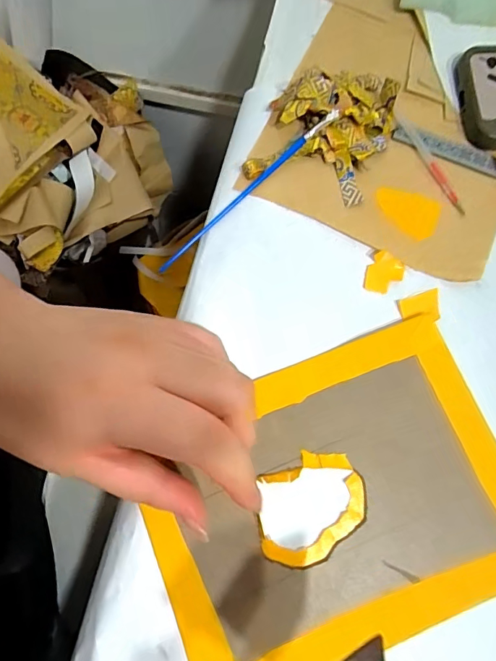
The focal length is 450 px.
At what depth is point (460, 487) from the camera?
0.801 ft

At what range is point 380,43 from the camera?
13.16 inches

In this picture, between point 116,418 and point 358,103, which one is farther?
point 358,103

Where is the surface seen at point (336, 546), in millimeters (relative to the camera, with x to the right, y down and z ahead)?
(47, 114, 237)

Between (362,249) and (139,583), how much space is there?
0.231 metres

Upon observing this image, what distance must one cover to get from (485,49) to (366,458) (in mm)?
297

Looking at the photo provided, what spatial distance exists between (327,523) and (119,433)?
131 mm

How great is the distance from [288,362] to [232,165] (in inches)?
5.54

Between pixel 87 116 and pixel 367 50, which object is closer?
pixel 367 50

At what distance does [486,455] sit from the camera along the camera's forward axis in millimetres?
249

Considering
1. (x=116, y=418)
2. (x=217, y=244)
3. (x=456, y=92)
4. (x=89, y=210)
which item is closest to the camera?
(x=116, y=418)

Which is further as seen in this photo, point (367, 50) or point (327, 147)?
point (367, 50)

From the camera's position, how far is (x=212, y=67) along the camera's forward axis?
0.667 metres

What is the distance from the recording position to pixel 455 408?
0.254m

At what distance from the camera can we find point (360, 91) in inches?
12.18

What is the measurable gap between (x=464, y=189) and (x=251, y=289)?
0.522 ft

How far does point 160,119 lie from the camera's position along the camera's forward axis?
0.820m

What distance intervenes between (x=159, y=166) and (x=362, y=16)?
45.3 centimetres

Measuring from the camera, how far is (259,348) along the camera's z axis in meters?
0.267

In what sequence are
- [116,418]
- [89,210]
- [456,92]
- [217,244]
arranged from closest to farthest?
[116,418] < [217,244] < [456,92] < [89,210]

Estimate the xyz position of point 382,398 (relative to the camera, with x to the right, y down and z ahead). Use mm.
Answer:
(77, 39, 257)

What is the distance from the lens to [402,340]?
0.871ft

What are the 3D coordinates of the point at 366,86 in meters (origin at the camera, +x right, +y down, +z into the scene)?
(0.084, -0.172, 0.316)
